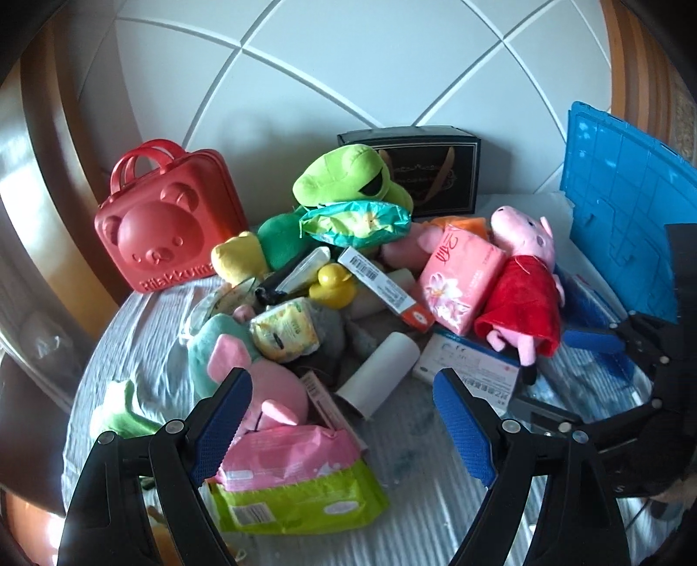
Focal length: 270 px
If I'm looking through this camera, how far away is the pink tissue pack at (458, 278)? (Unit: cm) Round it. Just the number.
30
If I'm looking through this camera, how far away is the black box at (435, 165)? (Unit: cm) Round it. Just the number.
45
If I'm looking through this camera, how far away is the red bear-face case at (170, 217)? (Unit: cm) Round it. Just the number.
37
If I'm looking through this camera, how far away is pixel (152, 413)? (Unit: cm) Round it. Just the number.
29
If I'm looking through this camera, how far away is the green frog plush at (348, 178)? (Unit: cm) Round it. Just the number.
32
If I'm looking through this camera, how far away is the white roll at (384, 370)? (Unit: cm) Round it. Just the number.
27
